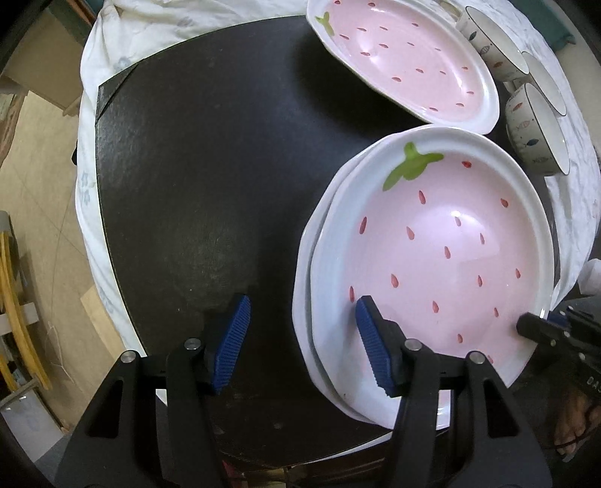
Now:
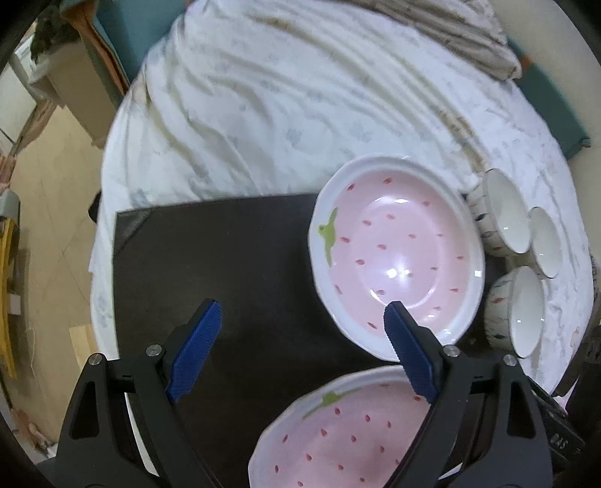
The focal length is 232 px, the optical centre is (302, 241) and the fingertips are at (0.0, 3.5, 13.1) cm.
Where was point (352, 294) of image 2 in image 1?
[366, 70]
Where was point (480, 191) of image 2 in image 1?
[464, 18]
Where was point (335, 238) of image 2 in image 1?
[334, 33]
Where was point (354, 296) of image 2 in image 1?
[369, 72]
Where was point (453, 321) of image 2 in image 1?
[482, 114]
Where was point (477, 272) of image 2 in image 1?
[488, 80]
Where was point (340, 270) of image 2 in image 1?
[347, 52]
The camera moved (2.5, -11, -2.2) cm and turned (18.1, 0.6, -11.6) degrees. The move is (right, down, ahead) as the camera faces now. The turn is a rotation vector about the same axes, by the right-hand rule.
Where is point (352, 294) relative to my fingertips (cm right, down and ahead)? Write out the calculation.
In image 1: (366, 70)
Lens distortion: too large to triangulate
Depth by eye: about 18.7 cm
Right of the camera: about 4.2 cm
Down from the camera: about 4.4 cm
Offset = (right, down, depth) - fingertips = (4.2, 4.4, 18.7) - (0.0, 3.5, 13.1) = (4.2, 0.9, 5.6) cm
Would closing now pinch that exact spot? no
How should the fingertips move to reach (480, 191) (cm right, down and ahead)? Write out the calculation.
In image 1: (464, 18)
Lens distortion: too large to triangulate
Depth by eye: about 20.4 cm
Right of the camera: about 20.5 cm
Down from the camera: about -5.7 cm
Offset = (right, down, depth) - fingertips = (20.5, -5.7, 20.4) - (0.0, 3.5, 13.1) = (20.5, -9.2, 7.3) cm
Would closing now pinch that exact spot? no
